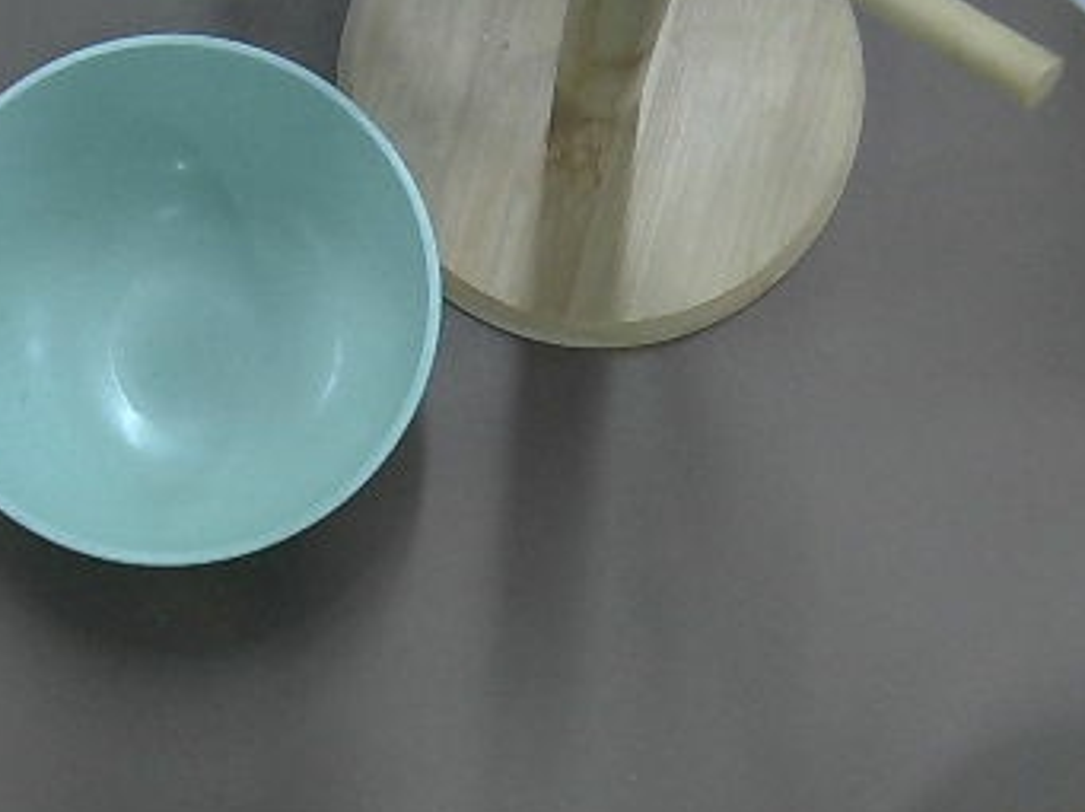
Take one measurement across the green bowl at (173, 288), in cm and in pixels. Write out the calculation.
True size ≈ 13.3 cm
Opposite edges: (168, 36), (168, 562)
Size in the image = 562 - 36 = 526 px
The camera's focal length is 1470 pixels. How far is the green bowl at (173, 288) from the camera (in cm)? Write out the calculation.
Depth = focal length × true size / size in the image = 1470 × 13.3 / 526 = 37.2 cm
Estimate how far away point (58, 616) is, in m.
0.416
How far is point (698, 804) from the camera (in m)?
0.413
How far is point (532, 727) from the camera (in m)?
0.414
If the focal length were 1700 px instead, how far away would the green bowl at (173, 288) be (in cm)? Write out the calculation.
Depth = focal length × true size / size in the image = 1700 × 13.3 / 526 = 43.0 cm
